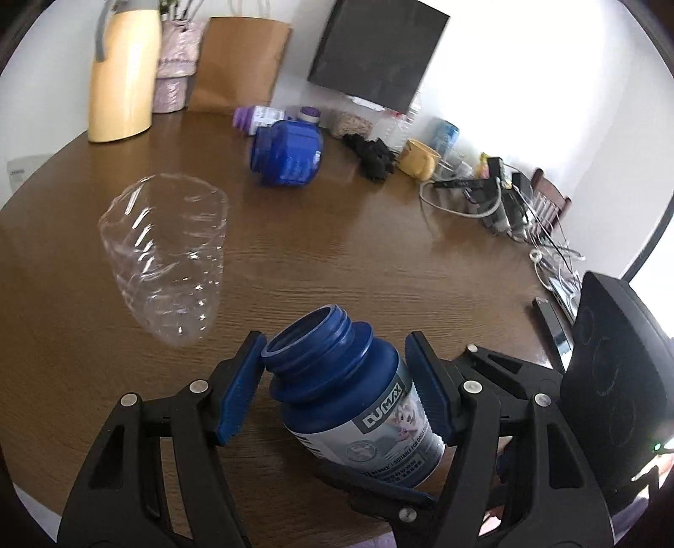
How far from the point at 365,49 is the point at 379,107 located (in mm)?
156

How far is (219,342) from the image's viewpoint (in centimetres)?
16.2

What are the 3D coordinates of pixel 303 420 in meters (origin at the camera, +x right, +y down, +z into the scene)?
(-0.013, 0.061, 0.091)

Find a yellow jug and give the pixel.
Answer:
(122, 72)

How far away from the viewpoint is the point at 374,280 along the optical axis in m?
0.263

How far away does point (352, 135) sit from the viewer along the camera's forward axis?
0.560 metres

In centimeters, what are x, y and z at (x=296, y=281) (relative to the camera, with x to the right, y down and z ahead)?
(-3.4, 1.1, 22.6)

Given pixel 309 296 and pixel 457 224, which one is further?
pixel 457 224

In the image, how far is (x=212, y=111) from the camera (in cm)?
48.9

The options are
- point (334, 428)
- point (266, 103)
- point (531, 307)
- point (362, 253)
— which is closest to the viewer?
point (334, 428)

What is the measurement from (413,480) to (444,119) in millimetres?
881

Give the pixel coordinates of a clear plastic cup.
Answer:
[169,253]

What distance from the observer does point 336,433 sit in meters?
0.086

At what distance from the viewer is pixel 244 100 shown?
0.491m

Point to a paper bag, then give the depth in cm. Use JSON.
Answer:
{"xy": [240, 63], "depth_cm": 42.5}

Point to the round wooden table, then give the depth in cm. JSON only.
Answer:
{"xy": [358, 253], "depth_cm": 28.7}

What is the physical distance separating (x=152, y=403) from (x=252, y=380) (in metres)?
0.043

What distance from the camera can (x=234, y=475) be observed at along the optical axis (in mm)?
105

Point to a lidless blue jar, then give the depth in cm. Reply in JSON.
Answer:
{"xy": [341, 396], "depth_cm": 8.9}

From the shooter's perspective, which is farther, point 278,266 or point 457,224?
point 457,224

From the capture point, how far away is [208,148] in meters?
0.352
